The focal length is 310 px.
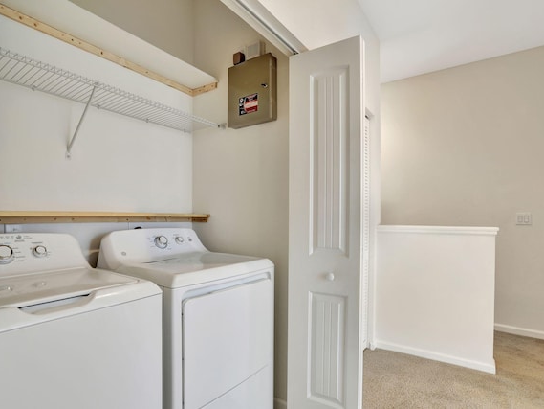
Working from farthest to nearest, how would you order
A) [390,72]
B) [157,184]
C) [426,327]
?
1. [390,72]
2. [426,327]
3. [157,184]

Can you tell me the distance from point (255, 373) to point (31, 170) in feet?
4.92

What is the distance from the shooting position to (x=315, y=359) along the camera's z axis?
5.18 ft

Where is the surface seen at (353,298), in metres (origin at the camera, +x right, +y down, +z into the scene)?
(0.39, 0.45, 1.47)

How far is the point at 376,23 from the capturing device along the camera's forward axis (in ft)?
8.62

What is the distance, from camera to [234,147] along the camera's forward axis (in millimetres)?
2033

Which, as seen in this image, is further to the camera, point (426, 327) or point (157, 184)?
point (426, 327)

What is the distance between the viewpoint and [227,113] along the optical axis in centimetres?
207

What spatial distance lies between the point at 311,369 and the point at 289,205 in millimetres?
862

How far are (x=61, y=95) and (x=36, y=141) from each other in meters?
0.27

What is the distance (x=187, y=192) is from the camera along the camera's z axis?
2253 millimetres

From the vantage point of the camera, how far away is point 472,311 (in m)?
2.35

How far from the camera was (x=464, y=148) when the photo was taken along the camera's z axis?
330 centimetres

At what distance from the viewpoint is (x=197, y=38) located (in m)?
2.31

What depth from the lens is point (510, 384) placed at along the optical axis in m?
2.11

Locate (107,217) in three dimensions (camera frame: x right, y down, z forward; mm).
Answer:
(-902, 74, 1674)

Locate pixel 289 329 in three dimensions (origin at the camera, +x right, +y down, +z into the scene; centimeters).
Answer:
(9, 68, 166)

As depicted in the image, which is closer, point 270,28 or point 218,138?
point 270,28

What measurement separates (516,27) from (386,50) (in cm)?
106

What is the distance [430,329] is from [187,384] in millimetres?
2093

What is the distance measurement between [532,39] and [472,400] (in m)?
3.14

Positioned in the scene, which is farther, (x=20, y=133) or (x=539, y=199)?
(x=539, y=199)

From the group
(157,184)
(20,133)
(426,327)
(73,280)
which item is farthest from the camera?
(426,327)
